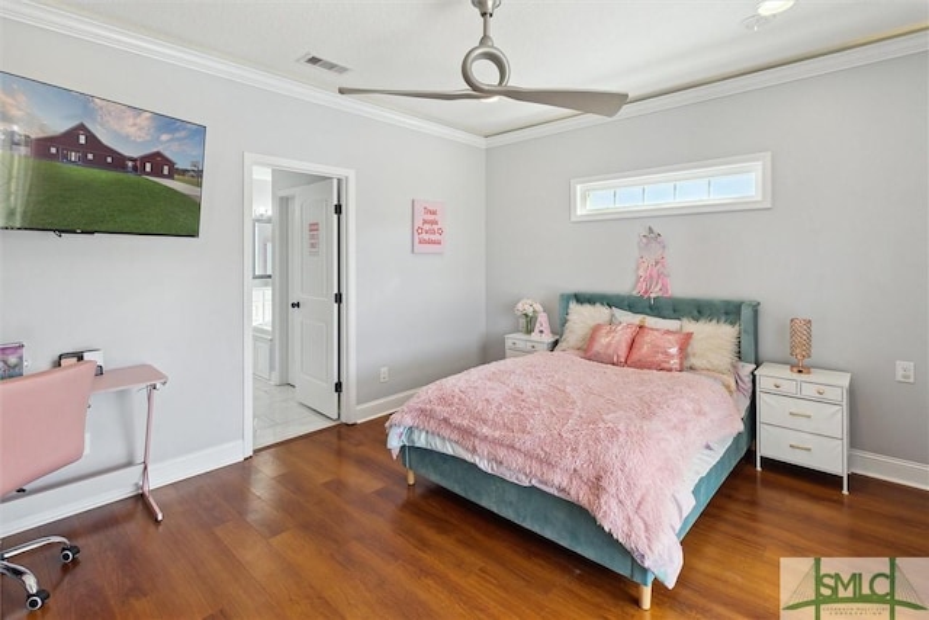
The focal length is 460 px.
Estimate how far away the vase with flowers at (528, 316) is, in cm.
463.1
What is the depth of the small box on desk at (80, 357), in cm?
261.5
